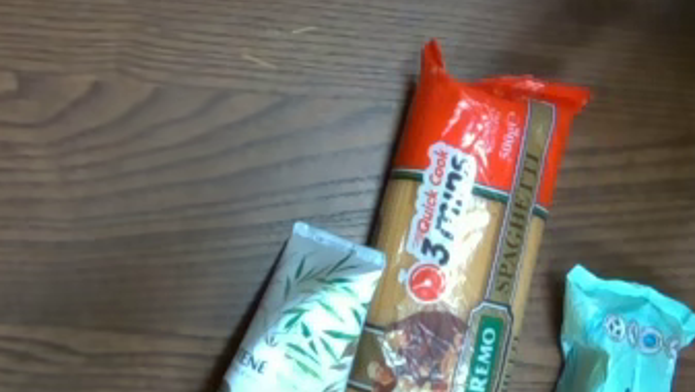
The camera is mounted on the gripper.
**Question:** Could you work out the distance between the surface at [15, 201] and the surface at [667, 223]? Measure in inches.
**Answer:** 13.5 in

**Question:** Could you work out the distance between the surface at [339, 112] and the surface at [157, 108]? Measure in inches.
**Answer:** 3.6 in

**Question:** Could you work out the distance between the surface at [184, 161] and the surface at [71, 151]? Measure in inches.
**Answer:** 2.2 in

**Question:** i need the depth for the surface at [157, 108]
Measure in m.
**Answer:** 0.343 m

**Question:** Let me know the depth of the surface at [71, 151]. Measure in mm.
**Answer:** 335 mm

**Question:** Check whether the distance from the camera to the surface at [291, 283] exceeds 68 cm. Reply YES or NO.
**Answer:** NO

